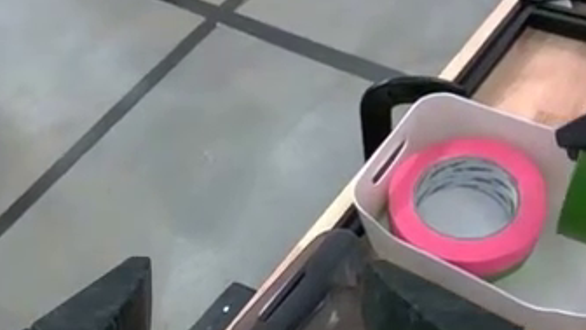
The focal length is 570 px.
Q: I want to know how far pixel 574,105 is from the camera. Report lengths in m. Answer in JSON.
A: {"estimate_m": 0.59}
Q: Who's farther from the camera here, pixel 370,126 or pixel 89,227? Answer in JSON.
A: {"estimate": "pixel 89,227"}
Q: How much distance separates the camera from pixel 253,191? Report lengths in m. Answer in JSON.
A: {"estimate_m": 1.67}
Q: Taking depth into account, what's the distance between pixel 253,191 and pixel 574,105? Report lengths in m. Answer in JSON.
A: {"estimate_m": 1.16}
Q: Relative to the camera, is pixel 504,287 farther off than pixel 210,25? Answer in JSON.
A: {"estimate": false}
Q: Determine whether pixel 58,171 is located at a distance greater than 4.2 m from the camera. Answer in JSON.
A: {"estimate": false}
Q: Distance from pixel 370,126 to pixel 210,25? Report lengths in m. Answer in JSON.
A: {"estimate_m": 1.70}
